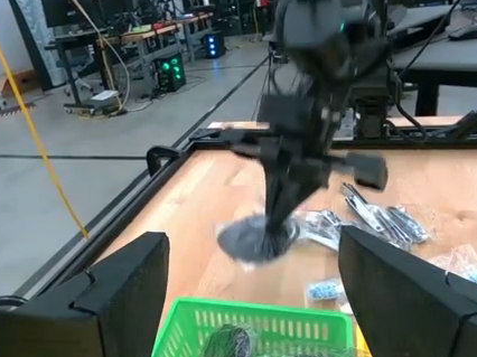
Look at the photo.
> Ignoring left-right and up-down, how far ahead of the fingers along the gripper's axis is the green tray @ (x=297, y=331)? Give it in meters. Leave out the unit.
0.145
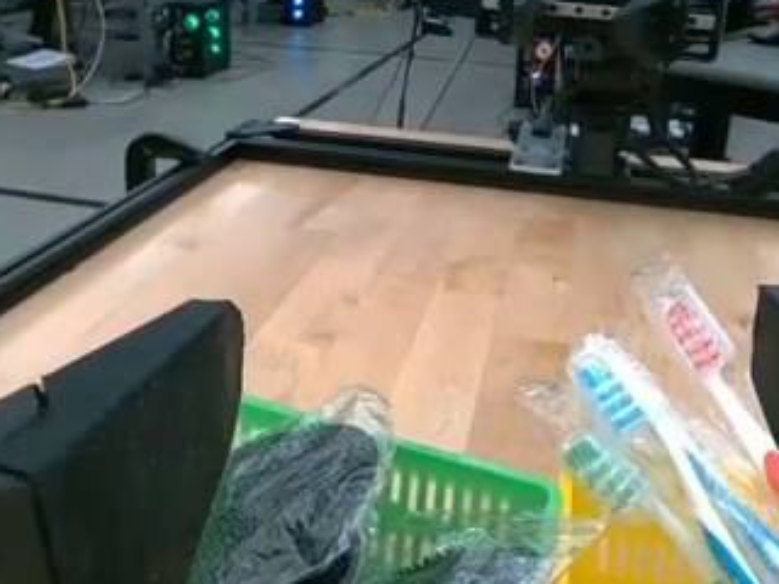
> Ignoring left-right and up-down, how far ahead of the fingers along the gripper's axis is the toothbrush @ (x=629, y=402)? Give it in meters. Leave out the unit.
0.142
